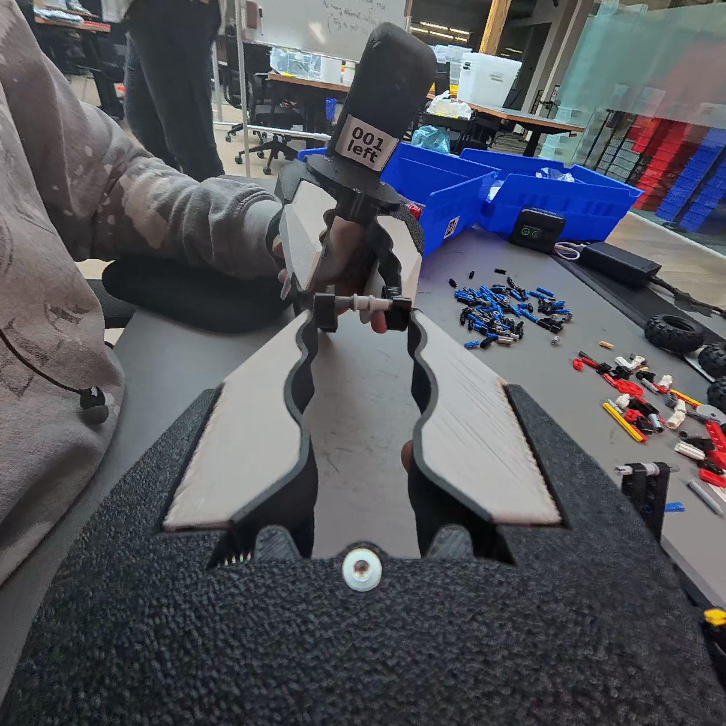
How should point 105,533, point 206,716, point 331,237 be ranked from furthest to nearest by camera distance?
point 331,237 → point 105,533 → point 206,716

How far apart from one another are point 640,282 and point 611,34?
19.750 ft

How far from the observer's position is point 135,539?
0.061 m

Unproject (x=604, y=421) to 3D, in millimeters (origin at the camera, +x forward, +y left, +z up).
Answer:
(298, -209, -50)

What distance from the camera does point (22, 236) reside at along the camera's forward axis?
18.8cm

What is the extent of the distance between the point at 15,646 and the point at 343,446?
0.561ft

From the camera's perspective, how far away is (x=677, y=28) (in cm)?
343.7

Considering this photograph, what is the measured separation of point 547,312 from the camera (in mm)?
426

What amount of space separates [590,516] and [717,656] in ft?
0.622

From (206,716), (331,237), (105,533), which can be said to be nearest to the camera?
(206,716)

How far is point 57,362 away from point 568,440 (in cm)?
25.7

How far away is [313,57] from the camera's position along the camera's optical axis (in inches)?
92.48

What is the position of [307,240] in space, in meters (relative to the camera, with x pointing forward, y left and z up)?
(0.167, 0.027, 0.060)

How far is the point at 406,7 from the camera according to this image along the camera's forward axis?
6.094 ft

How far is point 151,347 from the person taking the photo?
0.948 ft

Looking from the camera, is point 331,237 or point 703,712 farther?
point 331,237

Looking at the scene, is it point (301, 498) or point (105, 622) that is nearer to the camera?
point (105, 622)

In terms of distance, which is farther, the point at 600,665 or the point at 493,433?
the point at 493,433

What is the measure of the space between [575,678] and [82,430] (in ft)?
0.781

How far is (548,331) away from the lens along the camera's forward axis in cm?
39.6

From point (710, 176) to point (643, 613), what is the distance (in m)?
5.273

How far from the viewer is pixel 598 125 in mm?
4466

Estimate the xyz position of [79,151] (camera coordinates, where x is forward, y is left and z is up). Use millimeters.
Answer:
(287, 240, 180)
